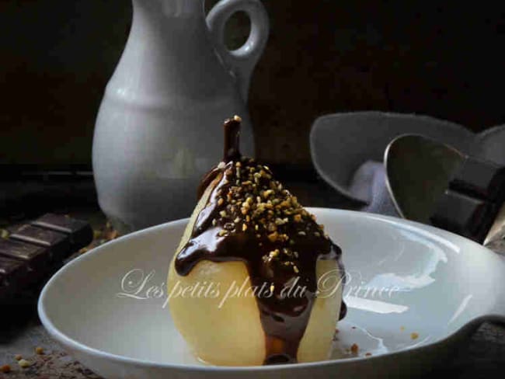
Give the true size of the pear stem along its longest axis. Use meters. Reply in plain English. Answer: The object referred to as the pear stem is roughly 0.018 m long.
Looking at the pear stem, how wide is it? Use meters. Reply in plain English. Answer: The width across the pear stem works out to 0.006 m.
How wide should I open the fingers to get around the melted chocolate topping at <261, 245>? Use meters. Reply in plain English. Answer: A gripper closing on the melted chocolate topping at <261, 245> needs an opening of about 0.056 m.
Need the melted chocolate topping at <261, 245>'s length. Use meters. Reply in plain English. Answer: At full length, the melted chocolate topping at <261, 245> measures close to 0.097 m.
